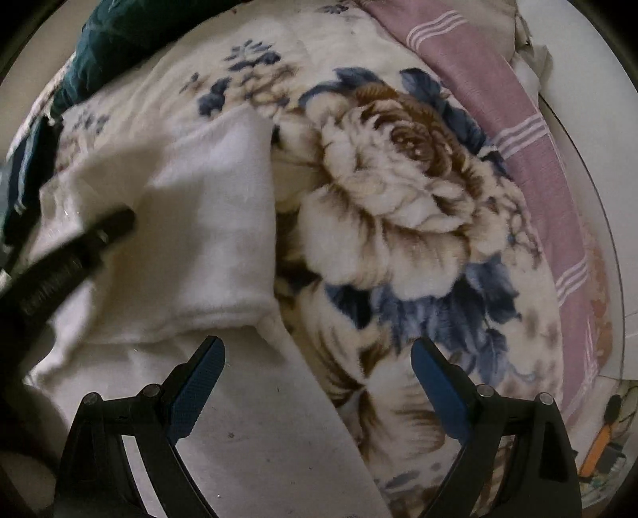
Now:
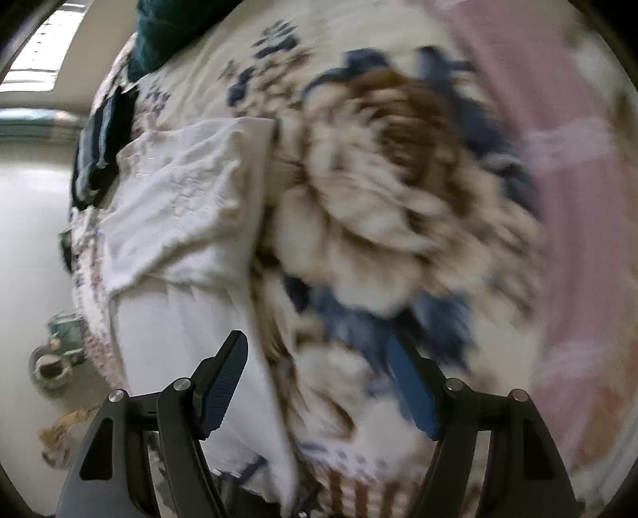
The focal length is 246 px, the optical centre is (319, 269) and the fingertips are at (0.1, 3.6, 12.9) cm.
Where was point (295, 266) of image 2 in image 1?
[340, 272]
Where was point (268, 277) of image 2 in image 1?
[304, 298]
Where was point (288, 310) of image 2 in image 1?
[344, 329]
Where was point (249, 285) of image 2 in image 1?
[281, 314]
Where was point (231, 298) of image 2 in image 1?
[264, 338]
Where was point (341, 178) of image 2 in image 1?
[367, 175]
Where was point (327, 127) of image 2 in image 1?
[338, 130]
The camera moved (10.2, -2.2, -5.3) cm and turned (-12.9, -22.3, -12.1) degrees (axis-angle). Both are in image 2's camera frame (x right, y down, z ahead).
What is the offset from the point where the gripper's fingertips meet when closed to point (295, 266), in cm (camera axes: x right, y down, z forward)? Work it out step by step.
In image 1: (340, 272)
Lens distortion: small
Without the rotation = (340, 272) rotated by (12.9, 22.3, 12.1) degrees = (452, 229)
Shift in x = 452 - 295 = 157 px
Pixels from centre = 452 - 319 = 133 px
Depth = (focal length * move right - pixels from centre * move ahead) / shift = (246 * 10.2 - 133 * (-5.3)) / 157 = (2509.2 - (-704.9)) / 157 = 3214.1 / 157 = 20.5 cm
Right of the camera = (x - centre x) * depth / focal length = (295 - 319) * 20.5 / 246 = -2.0 cm
Down from the camera = (y - centre y) * depth / focal length = (266 - 269) * 20.5 / 246 = -0.2 cm
Offset = (right, down, depth) - fingertips = (-2.0, -0.2, 20.5) - (0.1, 3.6, 12.9) = (-2.1, -3.8, 7.6) cm
Between the fingers? no
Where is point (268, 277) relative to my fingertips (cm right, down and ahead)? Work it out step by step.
In image 1: (304, 298)
Lens distortion: small
Without the rotation = (304, 298) rotated by (12.9, 22.3, 12.1) degrees = (402, 249)
Shift in x = 402 - 268 = 134 px
Pixels from centre = 402 - 319 = 83 px
Depth = (focal length * move right - pixels from centre * move ahead) / shift = (246 * 10.2 - 83 * (-5.3)) / 134 = (2509.2 - (-439.9)) / 134 = 2949.1 / 134 = 22.0 cm
Right of the camera = (x - centre x) * depth / focal length = (268 - 319) * 22.0 / 246 = -4.6 cm
Down from the camera = (y - centre y) * depth / focal length = (277 - 269) * 22.0 / 246 = 0.7 cm
Offset = (right, down, depth) - fingertips = (-4.6, 0.7, 22.0) - (0.1, 3.6, 12.9) = (-4.7, -2.9, 9.1) cm
Between the fingers? no
